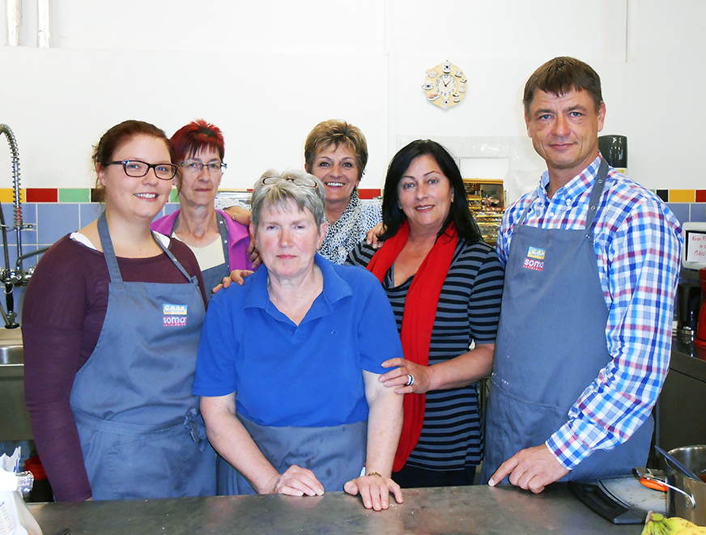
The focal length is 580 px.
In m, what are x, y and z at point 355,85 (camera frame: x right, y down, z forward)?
(0.01, -1.17, 3.70)

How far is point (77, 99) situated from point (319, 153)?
199 centimetres

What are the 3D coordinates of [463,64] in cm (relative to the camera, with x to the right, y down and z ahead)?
(72, -133, 377)

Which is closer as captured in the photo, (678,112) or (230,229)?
(230,229)

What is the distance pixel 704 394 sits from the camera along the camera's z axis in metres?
2.57

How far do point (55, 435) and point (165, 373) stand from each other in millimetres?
295

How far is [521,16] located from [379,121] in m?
1.23

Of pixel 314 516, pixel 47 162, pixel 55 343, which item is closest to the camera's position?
pixel 314 516

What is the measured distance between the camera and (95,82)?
138 inches

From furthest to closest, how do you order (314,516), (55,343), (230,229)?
(230,229) > (55,343) > (314,516)

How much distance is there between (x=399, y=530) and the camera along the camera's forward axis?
109 cm

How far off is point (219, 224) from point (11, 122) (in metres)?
2.00

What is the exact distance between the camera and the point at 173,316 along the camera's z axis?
1.60 m

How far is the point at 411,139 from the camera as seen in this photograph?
12.3 ft

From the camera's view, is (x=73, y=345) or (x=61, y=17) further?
(x=61, y=17)

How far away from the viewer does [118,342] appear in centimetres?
151

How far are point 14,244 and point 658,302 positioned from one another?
3529 millimetres

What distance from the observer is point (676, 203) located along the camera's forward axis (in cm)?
397

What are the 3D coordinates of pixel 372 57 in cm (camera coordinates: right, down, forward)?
(13, -135, 370)

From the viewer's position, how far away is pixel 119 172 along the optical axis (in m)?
1.59

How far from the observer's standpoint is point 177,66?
140 inches

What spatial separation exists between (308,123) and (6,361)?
216 cm

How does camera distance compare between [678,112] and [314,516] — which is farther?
[678,112]
